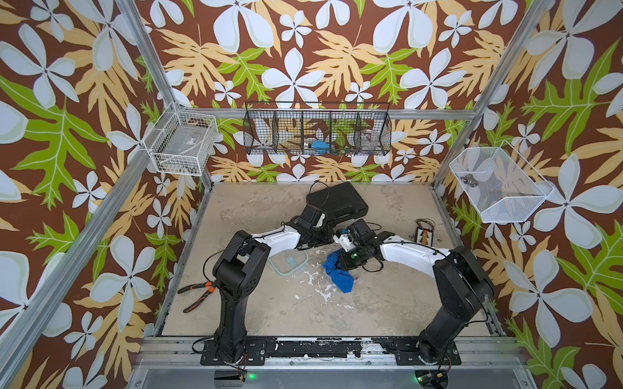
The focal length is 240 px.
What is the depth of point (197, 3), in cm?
69.4
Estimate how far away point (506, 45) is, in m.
0.785
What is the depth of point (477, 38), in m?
0.767
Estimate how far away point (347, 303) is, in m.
0.856
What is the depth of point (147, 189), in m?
0.794
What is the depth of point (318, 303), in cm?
85.8
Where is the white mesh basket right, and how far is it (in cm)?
(508, 189), 80.7 cm
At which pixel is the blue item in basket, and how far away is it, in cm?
(320, 147), 95.6 cm
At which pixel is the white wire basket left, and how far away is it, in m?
(184, 142), 0.870 m
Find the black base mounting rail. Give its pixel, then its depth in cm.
(404, 353), 75.4 cm
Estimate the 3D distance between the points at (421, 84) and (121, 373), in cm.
134.4
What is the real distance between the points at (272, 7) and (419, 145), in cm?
78.3
